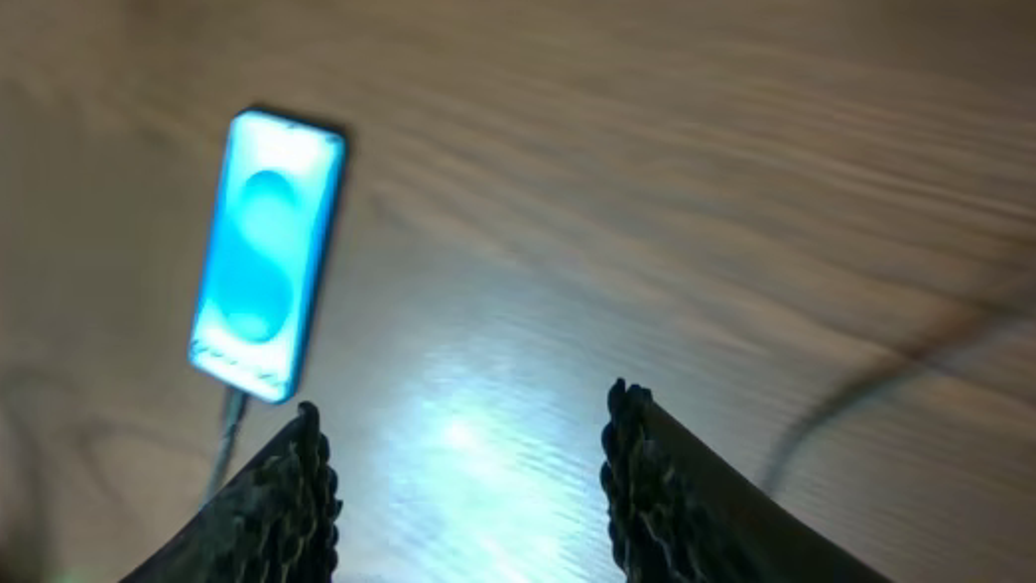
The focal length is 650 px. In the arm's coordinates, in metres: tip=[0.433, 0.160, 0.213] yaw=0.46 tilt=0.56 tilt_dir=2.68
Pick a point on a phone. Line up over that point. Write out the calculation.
Phone: at (286, 149)
Where the gripper would land: (617, 302)
Error right in the picture ≈ -0.176 m
Error up in the picture ≈ 0.077 m
Picture right, in the arm's axes = (cos(yaw), sin(yaw)) = (cos(0.46), sin(0.46)) = (0.896, 0.444)
Picture up, in the arm's axes = (-sin(yaw), cos(yaw)) = (-0.444, 0.896)
Move = error right × picture right + error up × picture up = -0.176 × (0.896, 0.444) + 0.077 × (-0.444, 0.896) = (-0.192, -0.009) m
New position = tip + move = (0.433, 0.160) + (-0.192, -0.009) = (0.241, 0.151) m
Length of the move = √((-0.192)² + (-0.009)²) = 0.192 m
Lined up already (within 0.02 m)? 0.192 ≥ 0.02, so no
